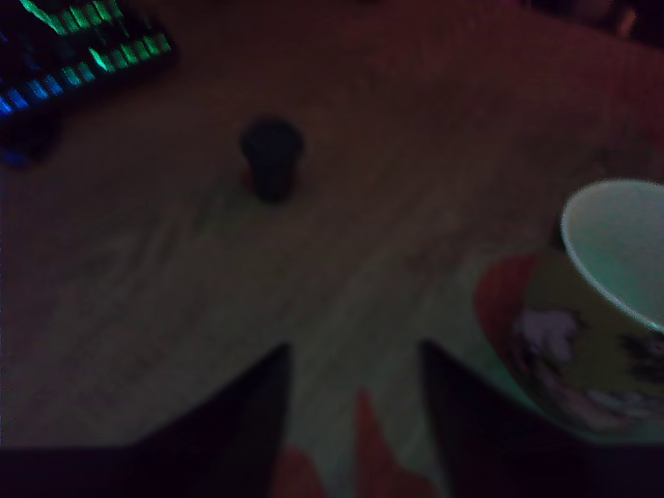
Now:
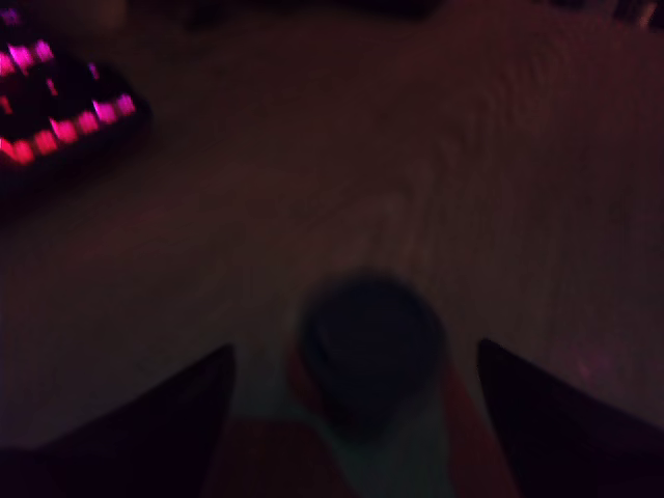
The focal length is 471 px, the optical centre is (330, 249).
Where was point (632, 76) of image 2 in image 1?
[514, 78]
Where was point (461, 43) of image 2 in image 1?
[402, 57]
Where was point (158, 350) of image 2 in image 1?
[195, 199]
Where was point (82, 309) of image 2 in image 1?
[160, 184]
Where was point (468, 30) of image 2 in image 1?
[411, 48]
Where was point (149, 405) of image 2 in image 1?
on the gripper
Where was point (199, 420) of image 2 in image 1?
on the gripper
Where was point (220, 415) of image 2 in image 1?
on the gripper
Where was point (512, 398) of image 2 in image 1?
on the gripper
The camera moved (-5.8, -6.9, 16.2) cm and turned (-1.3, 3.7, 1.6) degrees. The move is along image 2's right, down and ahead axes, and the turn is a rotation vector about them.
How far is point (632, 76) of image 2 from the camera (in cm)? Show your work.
Same point in image 1: (514, 78)
Lens distortion: small
With the camera's turn undone = (514, 78) rotated by (1.3, -3.7, -1.6) degrees = (476, 65)
Parallax in x = 476 - 632 = -156 px
Pixels from centre = 476 - 330 = 146 px
Depth = (focal length × move right - pixels from centre × move ahead) / parallax = (471 × (-5.8) - 146 × 16.2) / (-156) = (-2731.8 - 2365.2) / (-156) = -5097 / (-156) = 32.7 cm
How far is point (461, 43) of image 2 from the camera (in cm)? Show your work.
Same point in image 1: (402, 57)
Lens distortion: small
With the camera's turn undone = (402, 57) rotated by (1.3, -3.7, -1.6) degrees = (366, 44)
Parallax in x = 366 - 461 = -95 px
Pixels from centre = 366 - 330 = 36 px
Depth = (focal length × move right - pixels from centre × move ahead) / parallax = (471 × (-5.8) - 36 × 16.2) / (-95) = (-2731.8 - 583.2) / (-95) = -3315 / (-95) = 34.9 cm
